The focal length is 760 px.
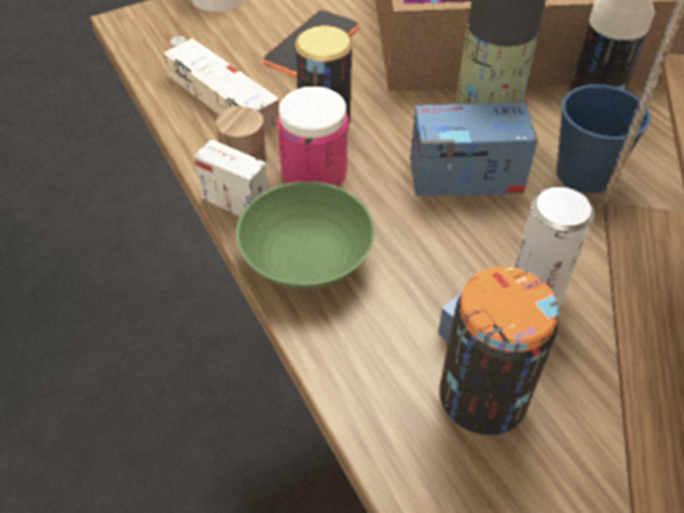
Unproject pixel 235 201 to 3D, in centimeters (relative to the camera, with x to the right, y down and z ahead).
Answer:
(-11.9, -6.1, 83.9)

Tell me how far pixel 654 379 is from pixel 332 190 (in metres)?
0.363

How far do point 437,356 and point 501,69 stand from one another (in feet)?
1.061

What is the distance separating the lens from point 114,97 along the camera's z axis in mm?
2385

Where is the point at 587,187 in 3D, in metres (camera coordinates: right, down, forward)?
(0.274, -0.078, 0.874)

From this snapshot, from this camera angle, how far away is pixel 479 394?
25.07 inches

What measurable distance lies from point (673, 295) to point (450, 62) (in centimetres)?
39.3

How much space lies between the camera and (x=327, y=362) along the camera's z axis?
734 millimetres

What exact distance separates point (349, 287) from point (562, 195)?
22.9cm

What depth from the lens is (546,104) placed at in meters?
0.986

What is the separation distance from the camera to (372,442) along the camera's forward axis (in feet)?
2.241

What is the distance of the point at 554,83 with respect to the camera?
1009mm

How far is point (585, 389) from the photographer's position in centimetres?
72.1

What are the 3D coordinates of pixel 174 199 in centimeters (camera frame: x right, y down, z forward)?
(-46.7, -15.8, 209.5)

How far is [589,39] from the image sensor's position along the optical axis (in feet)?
2.972

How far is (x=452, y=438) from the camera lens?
0.687 meters
